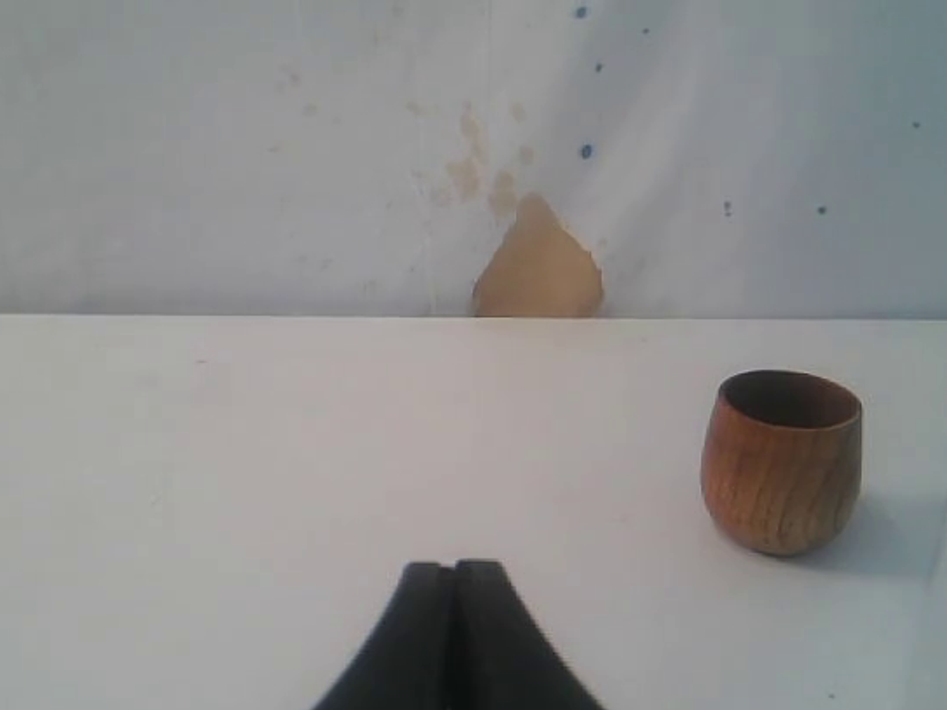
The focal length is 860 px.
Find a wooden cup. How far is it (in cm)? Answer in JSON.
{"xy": [782, 461], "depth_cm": 39.9}
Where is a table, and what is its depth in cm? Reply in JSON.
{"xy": [147, 525], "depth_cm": 46.9}
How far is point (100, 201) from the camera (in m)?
0.756
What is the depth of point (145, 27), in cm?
68.6
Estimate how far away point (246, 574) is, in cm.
42.9
